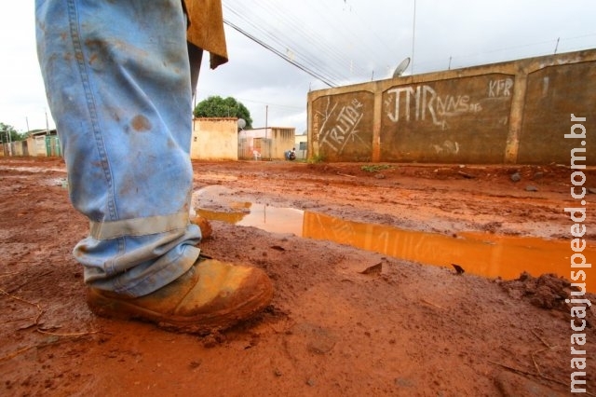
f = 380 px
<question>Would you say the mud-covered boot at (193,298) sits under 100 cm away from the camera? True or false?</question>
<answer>true</answer>
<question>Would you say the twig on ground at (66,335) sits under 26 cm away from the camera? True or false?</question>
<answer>false</answer>
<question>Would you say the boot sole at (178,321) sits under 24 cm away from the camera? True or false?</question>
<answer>false</answer>
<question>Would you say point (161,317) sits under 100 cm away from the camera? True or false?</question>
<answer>true</answer>
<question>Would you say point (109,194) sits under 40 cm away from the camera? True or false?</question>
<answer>false</answer>
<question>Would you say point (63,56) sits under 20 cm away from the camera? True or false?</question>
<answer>false</answer>
